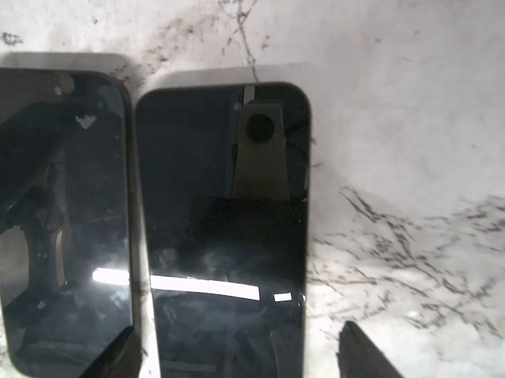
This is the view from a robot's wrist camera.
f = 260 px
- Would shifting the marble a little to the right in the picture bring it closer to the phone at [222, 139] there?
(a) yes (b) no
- (b) no
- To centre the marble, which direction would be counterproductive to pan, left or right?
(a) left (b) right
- (a) left
